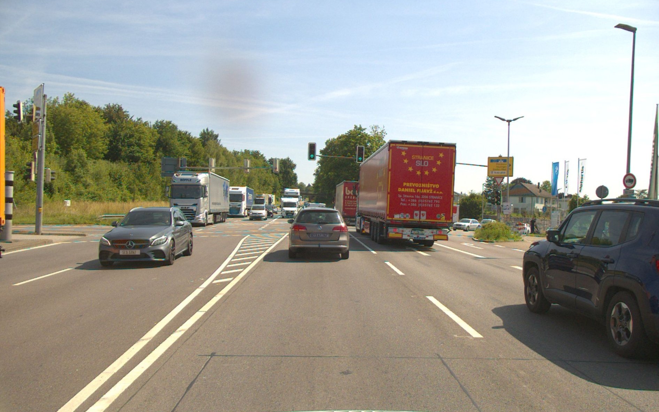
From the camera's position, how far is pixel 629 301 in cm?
601

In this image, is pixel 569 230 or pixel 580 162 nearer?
pixel 569 230

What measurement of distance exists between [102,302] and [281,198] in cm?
6410

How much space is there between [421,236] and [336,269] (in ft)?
27.7

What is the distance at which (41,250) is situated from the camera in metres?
20.4

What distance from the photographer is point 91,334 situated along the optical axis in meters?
6.85

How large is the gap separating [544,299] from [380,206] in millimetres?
15428

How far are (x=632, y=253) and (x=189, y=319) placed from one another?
5.50 m

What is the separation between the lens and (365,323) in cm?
745

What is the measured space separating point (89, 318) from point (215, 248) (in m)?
13.1

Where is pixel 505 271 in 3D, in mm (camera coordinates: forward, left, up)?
(14277, -4484, -1585)

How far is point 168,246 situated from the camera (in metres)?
15.0

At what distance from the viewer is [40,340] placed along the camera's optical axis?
6.57 meters

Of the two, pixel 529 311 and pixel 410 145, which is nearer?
pixel 529 311

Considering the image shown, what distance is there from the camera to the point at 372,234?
88.4ft

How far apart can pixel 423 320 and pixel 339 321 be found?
1200 mm

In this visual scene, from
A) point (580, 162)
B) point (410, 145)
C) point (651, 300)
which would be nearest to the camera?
point (651, 300)

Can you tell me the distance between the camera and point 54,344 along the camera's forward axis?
21.0 feet

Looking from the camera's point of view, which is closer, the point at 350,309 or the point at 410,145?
the point at 350,309

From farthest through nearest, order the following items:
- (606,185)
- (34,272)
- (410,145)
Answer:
(606,185) > (410,145) > (34,272)

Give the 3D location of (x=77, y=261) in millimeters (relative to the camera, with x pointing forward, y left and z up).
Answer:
(16337, 7311, -1525)

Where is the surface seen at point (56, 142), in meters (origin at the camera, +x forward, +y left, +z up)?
(76.51, 37.07, 8.17)

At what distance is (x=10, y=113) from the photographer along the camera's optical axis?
503 inches
